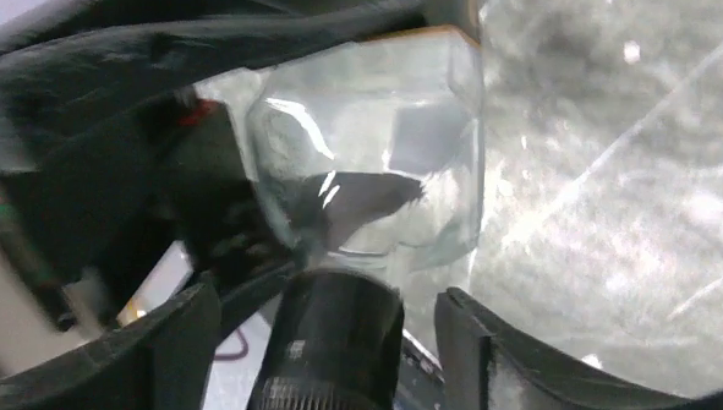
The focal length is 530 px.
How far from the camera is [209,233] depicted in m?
0.196

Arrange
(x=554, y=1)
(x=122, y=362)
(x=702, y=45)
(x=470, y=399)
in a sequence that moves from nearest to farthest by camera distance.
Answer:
(x=122, y=362)
(x=470, y=399)
(x=702, y=45)
(x=554, y=1)

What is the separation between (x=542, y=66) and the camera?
28.3 centimetres

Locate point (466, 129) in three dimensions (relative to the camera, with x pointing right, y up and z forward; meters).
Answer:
(0.027, 0.019, 0.138)

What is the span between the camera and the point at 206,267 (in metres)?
0.193

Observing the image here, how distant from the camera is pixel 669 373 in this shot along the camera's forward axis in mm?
257

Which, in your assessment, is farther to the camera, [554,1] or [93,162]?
[554,1]

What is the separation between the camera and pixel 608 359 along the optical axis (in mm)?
278

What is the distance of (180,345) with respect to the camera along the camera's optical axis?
0.364 ft

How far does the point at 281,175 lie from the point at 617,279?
197mm

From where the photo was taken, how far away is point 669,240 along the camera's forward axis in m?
0.249

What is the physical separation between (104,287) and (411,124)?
0.348ft

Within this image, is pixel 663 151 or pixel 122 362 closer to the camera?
pixel 122 362

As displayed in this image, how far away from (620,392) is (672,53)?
217mm

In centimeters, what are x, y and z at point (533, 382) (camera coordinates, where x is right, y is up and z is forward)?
(2.5, -2.5, 7.5)

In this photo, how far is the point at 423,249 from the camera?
0.139 metres

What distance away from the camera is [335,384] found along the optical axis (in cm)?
10.5

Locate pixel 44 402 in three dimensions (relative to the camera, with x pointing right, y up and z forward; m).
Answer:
(-0.039, -0.024, 0.063)

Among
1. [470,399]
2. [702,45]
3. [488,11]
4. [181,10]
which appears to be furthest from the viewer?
[488,11]

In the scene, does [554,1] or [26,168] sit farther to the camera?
[554,1]

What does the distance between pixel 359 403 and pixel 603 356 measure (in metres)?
0.222

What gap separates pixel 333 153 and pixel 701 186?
18.4cm

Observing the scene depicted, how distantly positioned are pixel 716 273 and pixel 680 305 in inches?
0.87
